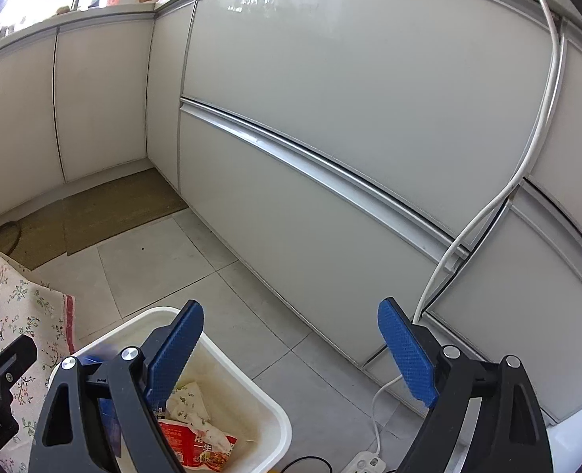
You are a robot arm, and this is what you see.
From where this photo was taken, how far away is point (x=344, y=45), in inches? 9.2 in.
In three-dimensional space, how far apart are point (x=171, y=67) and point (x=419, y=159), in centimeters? 71.6 cm.
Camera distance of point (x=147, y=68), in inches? 25.9 in.
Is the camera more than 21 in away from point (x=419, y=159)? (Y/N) N.
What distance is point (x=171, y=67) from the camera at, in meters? 0.534 m.
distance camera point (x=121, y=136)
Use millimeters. 759 mm.
